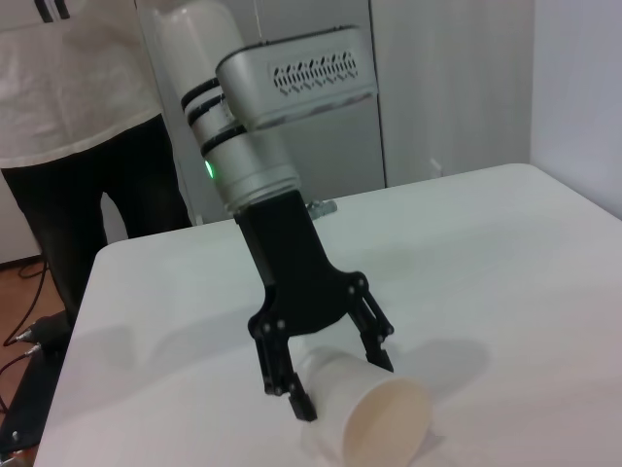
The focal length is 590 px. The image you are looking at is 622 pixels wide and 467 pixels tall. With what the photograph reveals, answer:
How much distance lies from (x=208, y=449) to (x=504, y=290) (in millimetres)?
319

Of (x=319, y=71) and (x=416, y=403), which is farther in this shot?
(x=416, y=403)

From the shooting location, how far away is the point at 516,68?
873 millimetres

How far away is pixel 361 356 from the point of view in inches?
20.52

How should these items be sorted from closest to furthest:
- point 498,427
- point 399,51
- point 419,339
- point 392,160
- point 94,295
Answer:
point 498,427
point 419,339
point 94,295
point 399,51
point 392,160

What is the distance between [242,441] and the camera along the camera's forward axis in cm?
45.2

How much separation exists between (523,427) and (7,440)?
142.7 centimetres

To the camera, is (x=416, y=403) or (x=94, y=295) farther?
(x=94, y=295)

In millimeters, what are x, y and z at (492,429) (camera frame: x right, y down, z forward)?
(128, 143, 436)

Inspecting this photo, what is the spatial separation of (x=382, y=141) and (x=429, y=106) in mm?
685

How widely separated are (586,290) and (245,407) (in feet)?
1.121

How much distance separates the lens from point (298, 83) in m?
0.313

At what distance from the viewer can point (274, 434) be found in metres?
0.454

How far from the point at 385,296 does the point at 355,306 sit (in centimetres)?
21.3

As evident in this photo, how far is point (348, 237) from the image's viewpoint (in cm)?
71.6

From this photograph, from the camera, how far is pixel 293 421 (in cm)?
46.3

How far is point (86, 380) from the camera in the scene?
0.537 meters

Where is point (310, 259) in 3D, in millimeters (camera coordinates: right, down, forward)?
(-4, 15, 369)

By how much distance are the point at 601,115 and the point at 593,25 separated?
0.099 metres

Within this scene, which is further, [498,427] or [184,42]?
[498,427]

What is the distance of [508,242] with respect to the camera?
0.665 meters

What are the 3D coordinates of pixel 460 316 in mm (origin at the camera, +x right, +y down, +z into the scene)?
(135, 77, 557)

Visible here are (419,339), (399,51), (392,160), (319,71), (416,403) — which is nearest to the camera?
(319,71)
